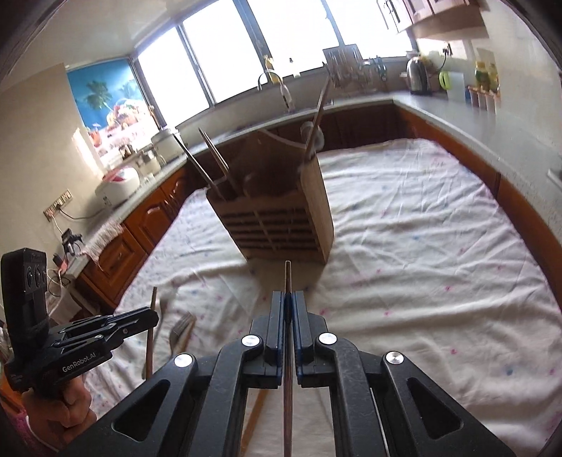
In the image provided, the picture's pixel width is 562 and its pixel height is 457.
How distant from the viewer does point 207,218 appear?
1.818 ft

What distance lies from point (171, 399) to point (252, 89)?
2.037 m

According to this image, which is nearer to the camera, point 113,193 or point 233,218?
point 233,218

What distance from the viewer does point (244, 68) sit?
1599 mm

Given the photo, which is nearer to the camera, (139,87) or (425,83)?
(425,83)

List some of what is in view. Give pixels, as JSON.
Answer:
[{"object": "thin metal chopstick", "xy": [288, 277]}]

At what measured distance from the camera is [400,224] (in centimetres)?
29.9

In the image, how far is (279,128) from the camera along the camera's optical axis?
120.9 cm

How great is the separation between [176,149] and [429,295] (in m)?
1.978

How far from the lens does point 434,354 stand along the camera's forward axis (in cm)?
14.6

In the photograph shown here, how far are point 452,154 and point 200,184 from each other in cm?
155.2

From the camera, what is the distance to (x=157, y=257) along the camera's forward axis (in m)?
0.491

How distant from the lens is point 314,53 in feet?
4.529

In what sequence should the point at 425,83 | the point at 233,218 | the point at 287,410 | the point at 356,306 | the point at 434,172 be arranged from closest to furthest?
the point at 287,410 < the point at 356,306 < the point at 233,218 < the point at 434,172 < the point at 425,83

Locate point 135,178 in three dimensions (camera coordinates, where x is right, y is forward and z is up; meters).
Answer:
(-0.989, 1.228, 0.354)

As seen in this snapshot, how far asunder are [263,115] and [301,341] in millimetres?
1924

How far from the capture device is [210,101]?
1.830 metres

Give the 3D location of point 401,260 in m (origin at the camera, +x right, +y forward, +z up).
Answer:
(0.156, 0.251, -0.039)
